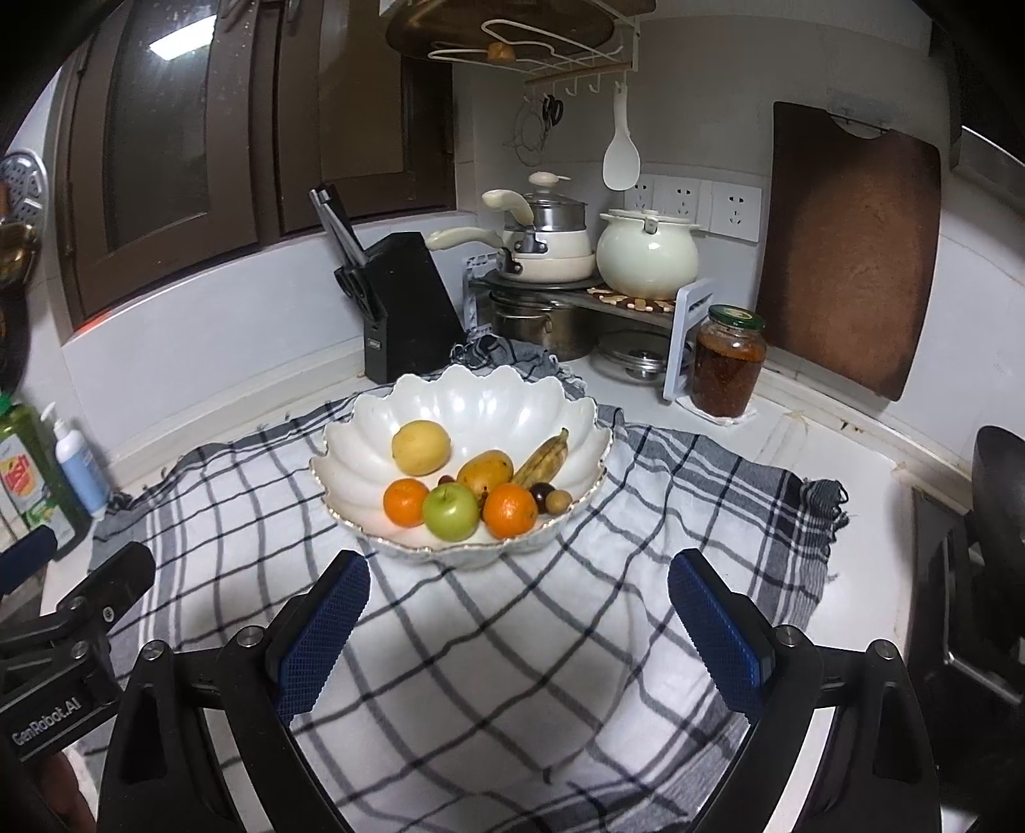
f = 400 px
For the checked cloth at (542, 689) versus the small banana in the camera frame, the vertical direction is down.
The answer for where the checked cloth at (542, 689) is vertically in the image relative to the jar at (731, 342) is down.
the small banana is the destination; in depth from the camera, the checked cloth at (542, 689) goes farther
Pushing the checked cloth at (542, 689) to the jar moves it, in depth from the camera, farther
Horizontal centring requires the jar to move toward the left.
